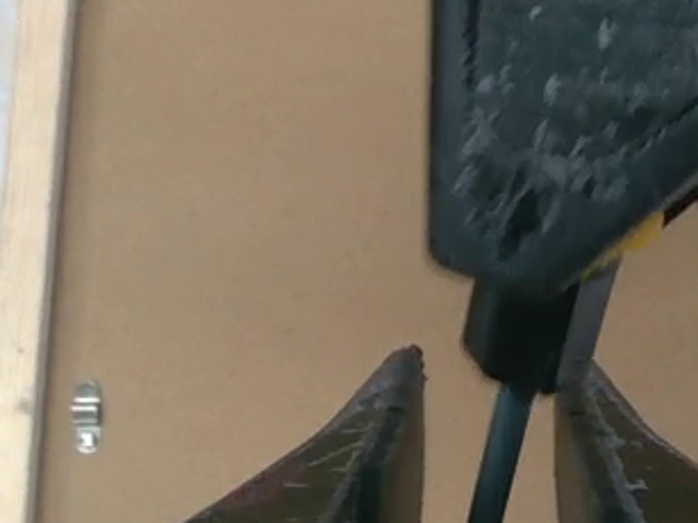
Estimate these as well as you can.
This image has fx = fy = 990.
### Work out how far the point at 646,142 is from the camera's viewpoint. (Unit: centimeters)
Approximately 6.6 cm.

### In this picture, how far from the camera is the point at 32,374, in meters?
Approximately 0.336 m.

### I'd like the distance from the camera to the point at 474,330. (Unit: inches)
Approximately 3.7 in.

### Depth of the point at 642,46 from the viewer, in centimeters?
Approximately 6.5 cm.

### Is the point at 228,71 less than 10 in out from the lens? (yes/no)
No.

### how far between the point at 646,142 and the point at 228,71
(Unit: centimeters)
Approximately 26.7 cm.

